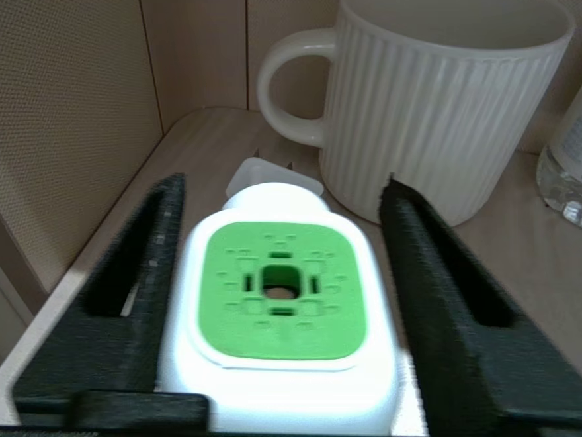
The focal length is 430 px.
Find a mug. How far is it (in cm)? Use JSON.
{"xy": [405, 91], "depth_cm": 16.7}
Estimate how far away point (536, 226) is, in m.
0.218
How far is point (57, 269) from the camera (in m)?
0.193
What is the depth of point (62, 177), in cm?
18.4
